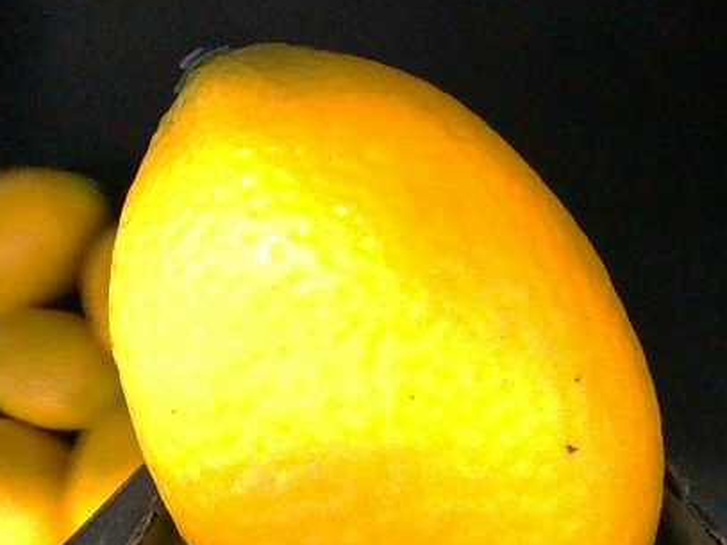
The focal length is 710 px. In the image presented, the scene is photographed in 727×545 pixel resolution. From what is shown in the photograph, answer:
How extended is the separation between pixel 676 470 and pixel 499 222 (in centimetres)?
4.2

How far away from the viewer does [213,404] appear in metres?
0.068

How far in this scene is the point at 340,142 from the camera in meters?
0.069

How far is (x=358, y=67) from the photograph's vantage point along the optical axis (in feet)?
0.263

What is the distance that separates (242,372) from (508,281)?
27 millimetres

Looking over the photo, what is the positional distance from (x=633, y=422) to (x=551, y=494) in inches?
0.52

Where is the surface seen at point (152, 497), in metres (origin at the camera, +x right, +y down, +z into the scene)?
(-0.023, 0.025, 0.078)

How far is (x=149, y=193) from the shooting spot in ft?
0.246

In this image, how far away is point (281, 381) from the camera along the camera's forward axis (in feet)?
0.214

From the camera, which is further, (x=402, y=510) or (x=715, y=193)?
(x=715, y=193)

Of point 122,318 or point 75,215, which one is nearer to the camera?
point 122,318

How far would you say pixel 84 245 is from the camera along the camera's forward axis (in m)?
0.347

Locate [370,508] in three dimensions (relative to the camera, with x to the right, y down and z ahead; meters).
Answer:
(0.001, 0.022, 0.066)

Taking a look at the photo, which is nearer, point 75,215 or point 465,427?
point 465,427

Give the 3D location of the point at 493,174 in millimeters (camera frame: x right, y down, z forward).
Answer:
(13, -10, 74)

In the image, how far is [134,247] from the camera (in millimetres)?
74

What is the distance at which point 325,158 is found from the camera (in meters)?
0.068

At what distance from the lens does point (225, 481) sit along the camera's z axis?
69mm
